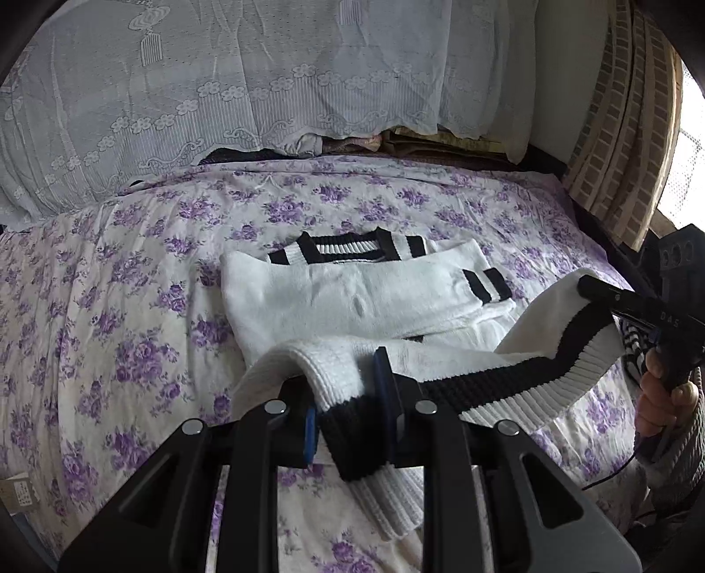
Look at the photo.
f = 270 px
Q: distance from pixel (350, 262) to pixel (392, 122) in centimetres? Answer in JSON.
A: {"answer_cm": 44.6}
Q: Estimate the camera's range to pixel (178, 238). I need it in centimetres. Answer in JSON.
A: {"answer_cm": 34.5}
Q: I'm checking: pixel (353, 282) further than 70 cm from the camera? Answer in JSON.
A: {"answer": false}
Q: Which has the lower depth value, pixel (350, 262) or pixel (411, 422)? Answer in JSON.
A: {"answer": "pixel (411, 422)"}
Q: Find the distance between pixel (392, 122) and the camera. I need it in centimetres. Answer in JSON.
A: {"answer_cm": 57.4}
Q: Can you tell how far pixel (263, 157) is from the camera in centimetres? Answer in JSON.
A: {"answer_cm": 56.5}
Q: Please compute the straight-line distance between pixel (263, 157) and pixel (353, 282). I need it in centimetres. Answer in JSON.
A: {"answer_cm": 44.0}
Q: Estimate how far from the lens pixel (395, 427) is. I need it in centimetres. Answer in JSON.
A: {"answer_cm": 7.2}
